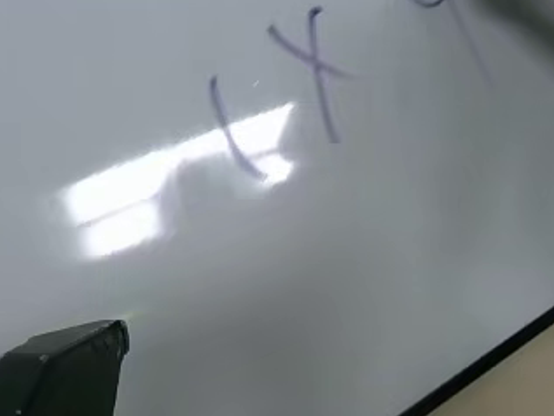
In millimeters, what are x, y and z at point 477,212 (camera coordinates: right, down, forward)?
(61, 2, 207)

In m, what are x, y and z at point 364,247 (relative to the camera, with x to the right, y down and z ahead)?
(0.024, 0.011, 0.188)

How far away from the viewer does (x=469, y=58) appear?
0.22 meters

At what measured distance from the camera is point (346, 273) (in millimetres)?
184

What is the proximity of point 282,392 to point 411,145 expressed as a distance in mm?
82

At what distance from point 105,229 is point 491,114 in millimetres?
126

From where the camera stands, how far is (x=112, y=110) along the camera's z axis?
0.17 metres

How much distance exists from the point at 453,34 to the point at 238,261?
0.10 m

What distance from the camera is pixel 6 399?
0.226 ft

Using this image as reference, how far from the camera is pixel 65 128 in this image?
0.533 ft

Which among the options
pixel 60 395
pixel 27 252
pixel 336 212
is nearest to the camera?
pixel 60 395

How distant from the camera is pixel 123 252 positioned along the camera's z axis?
0.16 m

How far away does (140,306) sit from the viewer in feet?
0.52

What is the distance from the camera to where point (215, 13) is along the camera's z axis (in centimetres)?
18.5

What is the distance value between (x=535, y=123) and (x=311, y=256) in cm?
9.6

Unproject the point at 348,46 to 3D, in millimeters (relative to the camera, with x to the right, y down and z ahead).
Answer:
(20, -45, 201)

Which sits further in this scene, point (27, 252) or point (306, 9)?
point (306, 9)

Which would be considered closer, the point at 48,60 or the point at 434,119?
the point at 48,60

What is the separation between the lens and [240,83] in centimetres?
18.4

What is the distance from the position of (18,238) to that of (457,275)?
119 millimetres

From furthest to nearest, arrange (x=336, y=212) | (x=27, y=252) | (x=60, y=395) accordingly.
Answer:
(x=336, y=212), (x=27, y=252), (x=60, y=395)

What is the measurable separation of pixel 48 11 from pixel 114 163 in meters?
0.04

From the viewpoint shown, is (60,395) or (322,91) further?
(322,91)
